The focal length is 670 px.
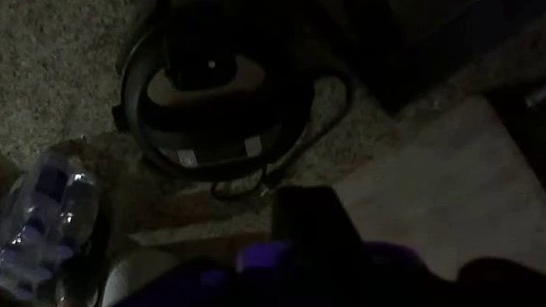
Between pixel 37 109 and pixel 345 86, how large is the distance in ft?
1.639

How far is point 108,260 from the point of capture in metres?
1.233

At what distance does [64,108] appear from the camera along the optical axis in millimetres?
1068

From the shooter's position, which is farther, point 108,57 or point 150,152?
point 108,57

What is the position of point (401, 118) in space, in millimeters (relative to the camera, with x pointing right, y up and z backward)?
(207, 56, -1137)

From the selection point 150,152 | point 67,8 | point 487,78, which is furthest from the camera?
point 487,78

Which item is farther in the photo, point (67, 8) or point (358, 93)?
point (358, 93)

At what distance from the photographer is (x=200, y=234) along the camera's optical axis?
1249 mm

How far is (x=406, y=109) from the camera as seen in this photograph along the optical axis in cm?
112.5

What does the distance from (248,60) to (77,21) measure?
1.105 feet

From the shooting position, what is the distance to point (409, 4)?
3.912ft

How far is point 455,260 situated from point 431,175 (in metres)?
0.160

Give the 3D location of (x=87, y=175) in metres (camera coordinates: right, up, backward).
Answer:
(-0.321, -0.038, -1.128)

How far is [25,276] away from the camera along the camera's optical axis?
1044 mm

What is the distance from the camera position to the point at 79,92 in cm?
105.2

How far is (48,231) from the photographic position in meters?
1.005

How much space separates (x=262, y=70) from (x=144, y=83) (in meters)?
0.143
